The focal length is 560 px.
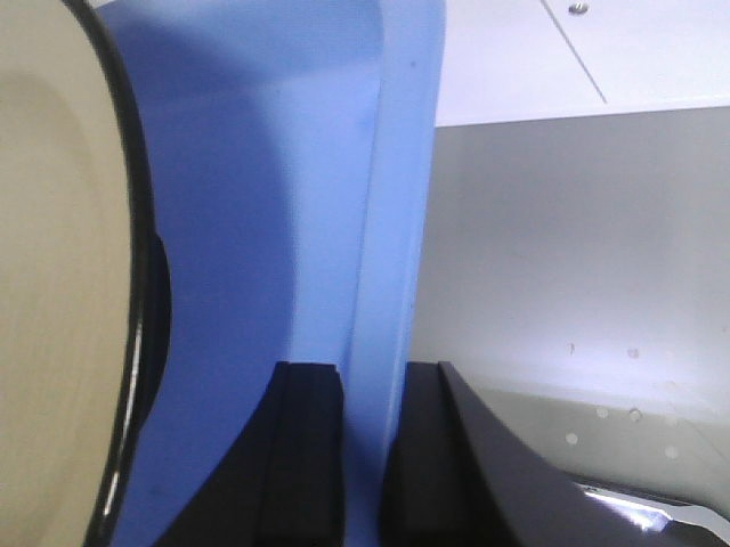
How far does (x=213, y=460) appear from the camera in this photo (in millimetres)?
169

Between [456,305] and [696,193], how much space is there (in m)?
0.460

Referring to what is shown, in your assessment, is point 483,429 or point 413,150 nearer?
point 483,429

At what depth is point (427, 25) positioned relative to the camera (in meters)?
0.107

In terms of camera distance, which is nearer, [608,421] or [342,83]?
[342,83]

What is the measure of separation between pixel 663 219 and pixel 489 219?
1.004 ft

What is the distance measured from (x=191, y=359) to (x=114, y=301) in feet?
0.168

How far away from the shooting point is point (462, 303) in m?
1.110

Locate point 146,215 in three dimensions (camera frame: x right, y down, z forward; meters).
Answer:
(-0.039, -0.007, 0.102)

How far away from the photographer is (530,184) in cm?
112.7

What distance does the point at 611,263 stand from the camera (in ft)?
3.525

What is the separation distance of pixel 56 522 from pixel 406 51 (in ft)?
0.441

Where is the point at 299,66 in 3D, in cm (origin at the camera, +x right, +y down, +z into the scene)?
(-2.0, -5.9, 17.6)

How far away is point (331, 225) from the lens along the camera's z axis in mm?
168

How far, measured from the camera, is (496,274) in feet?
3.715

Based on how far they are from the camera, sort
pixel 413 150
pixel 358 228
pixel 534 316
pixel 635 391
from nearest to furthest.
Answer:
pixel 413 150
pixel 358 228
pixel 635 391
pixel 534 316

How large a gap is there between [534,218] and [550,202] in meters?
0.077

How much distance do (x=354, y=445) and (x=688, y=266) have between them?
3.494 feet

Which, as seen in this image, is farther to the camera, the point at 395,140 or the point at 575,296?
the point at 575,296

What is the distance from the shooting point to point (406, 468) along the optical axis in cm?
8.0

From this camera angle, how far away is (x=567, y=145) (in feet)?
3.599

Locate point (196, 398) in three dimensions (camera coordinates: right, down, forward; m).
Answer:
(-0.053, 0.046, 0.179)

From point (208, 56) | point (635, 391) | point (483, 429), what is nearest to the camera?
point (483, 429)
